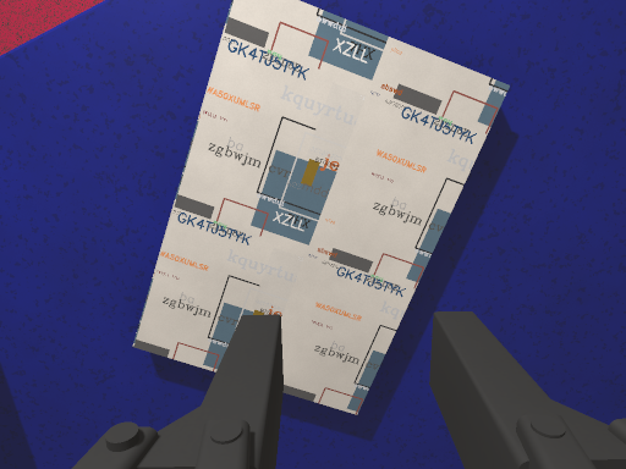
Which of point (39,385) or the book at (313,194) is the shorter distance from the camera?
That's the book at (313,194).
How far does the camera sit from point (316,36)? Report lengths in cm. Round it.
Roughly 25 centimeters from the viewpoint.
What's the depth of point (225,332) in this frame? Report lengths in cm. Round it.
Point (225,332) sits about 30 centimeters away.
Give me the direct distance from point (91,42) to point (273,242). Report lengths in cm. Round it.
I get 15 centimeters.
